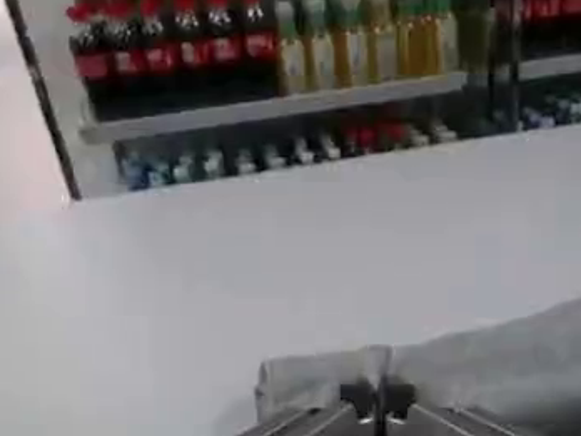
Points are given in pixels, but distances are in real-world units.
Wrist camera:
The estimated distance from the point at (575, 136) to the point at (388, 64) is 2.6 ft.
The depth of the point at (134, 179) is 4.6 ft.
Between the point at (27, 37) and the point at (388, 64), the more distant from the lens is the point at (388, 64).
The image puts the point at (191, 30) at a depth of 4.1 ft.
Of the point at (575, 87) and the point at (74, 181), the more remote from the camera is the point at (575, 87).
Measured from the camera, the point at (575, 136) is 1.8 ft away.
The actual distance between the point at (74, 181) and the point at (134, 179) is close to 0.7 ft.
